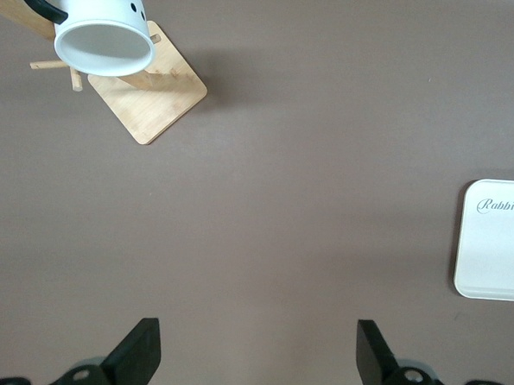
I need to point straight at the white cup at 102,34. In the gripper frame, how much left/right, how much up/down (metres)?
It's 0.164 metres left and 0.221 metres up.
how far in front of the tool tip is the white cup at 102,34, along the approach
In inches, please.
Still 7.2 inches.
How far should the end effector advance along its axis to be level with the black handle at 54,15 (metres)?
Roughly 0.149 metres.
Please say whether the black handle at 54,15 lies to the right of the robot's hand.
Nope.
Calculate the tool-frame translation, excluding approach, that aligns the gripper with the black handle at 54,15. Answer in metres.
You'd move 0.188 metres left and 0.223 metres up.
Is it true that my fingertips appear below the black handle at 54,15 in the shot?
Yep.
